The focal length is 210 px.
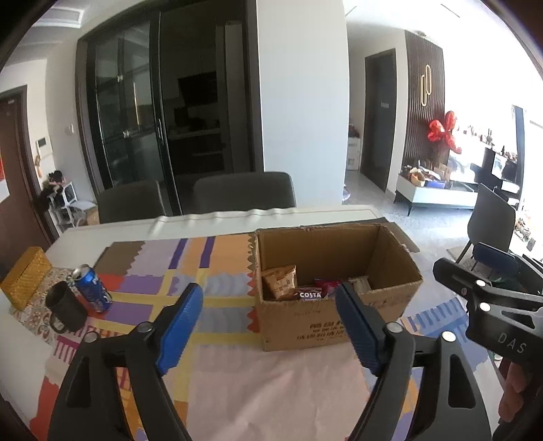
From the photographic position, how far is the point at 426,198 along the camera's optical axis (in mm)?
1884

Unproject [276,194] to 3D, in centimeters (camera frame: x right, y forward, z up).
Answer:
(2.8, 73.5, 12.8)

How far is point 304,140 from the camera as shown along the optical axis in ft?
4.22

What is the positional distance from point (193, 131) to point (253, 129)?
82.54 inches

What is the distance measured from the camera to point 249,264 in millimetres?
489

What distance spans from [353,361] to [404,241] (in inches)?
16.20

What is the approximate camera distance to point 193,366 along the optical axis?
27.7 centimetres

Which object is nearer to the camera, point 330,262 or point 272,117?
point 330,262

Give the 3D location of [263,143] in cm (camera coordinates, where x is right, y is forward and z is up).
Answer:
(-3.5, 128.6, 57.4)

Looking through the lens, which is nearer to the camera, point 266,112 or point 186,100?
point 266,112

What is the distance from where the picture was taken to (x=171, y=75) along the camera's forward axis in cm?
222.0

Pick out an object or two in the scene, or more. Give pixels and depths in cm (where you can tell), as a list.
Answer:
- woven yellow box [24, 276]
- blue soda can [92, 283]
- open cardboard box [390, 257]: 31.7 cm
- tan pouch [281, 282]: 36.3 cm
- dark mug [66, 310]
- Costa packet [309, 294]

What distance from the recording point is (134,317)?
34.8 centimetres

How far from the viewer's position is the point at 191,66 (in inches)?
86.08

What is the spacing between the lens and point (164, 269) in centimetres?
47.7

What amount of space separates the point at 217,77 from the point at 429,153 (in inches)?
100.26

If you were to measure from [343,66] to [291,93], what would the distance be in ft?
1.38
